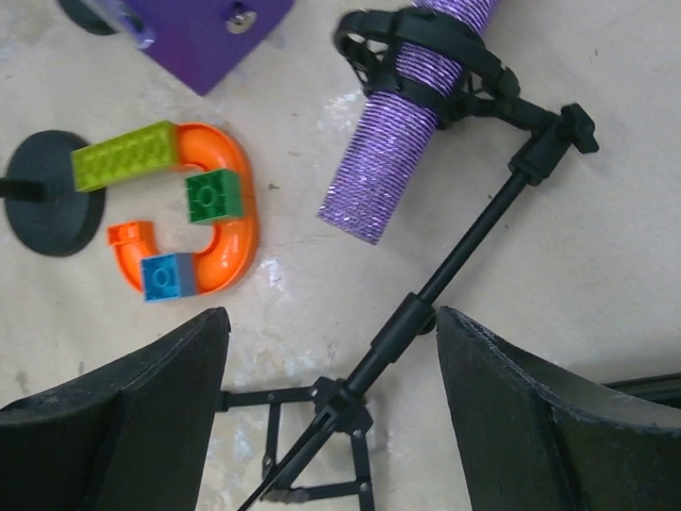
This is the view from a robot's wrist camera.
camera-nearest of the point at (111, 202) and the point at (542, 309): The point at (542, 309).
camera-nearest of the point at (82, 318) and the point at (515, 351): The point at (515, 351).
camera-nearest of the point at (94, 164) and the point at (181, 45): The point at (181, 45).
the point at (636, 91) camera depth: 25.6 centimetres.
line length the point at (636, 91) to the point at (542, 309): 13.2 centimetres.
